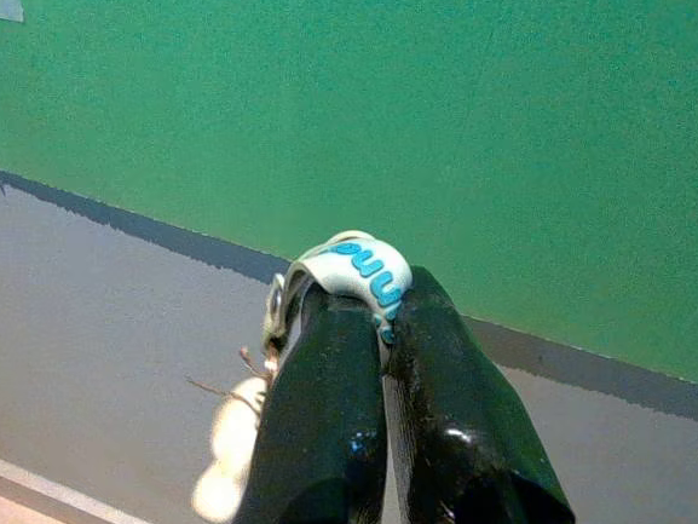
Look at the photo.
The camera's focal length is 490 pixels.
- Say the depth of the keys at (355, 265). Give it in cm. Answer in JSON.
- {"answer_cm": 8.4}
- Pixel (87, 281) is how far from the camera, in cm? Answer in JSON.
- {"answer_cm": 38.6}
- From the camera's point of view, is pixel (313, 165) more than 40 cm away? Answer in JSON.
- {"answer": false}
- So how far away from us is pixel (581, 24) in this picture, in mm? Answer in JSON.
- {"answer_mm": 183}
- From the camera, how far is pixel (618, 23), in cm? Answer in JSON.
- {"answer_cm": 18.0}
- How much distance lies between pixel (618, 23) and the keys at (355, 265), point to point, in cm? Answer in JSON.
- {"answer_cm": 16.2}
